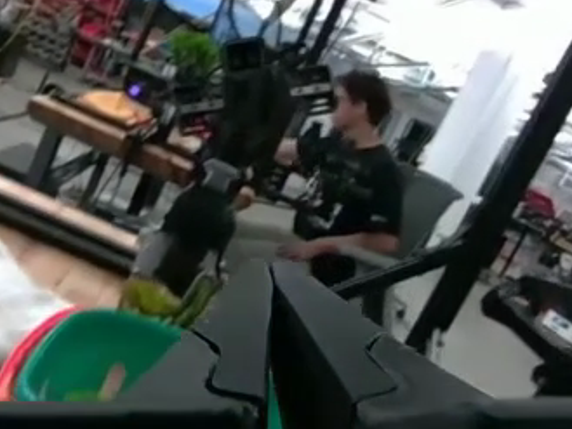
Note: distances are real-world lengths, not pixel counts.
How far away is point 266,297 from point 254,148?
0.55 m

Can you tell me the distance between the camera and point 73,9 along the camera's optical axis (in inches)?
188.20

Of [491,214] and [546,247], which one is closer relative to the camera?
[491,214]

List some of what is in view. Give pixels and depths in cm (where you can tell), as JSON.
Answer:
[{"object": "tupperware", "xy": [84, 363], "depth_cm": 44.8}, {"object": "person", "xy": [355, 186]}]

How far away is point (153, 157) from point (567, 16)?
12.048ft

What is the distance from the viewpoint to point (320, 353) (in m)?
0.07

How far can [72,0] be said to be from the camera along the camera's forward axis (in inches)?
187.55

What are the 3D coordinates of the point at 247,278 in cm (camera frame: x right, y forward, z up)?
(-0.7, 9.5, -1.1)

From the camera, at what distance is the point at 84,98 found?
1.89m

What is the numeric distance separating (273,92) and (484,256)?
382mm

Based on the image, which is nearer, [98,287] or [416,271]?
[98,287]

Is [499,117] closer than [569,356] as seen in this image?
No

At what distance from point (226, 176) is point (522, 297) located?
26.33 inches

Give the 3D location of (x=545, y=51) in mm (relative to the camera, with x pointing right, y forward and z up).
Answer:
(1858, 4232, 1189)

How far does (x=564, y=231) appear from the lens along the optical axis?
4.79m

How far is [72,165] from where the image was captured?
2056mm

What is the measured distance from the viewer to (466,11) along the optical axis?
463.7cm

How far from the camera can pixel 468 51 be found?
4.74m
